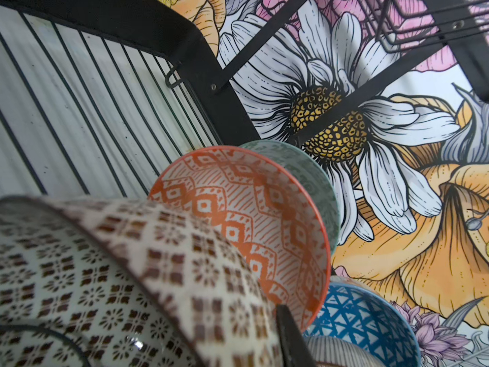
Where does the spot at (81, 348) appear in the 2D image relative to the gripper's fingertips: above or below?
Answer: Below
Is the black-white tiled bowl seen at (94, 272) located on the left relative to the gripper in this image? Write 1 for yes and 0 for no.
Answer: 1
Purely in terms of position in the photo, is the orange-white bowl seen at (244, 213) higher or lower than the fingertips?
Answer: Higher
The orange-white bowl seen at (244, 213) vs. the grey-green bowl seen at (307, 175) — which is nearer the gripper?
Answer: The orange-white bowl
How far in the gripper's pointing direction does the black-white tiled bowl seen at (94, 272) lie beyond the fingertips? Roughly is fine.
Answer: 2 cm
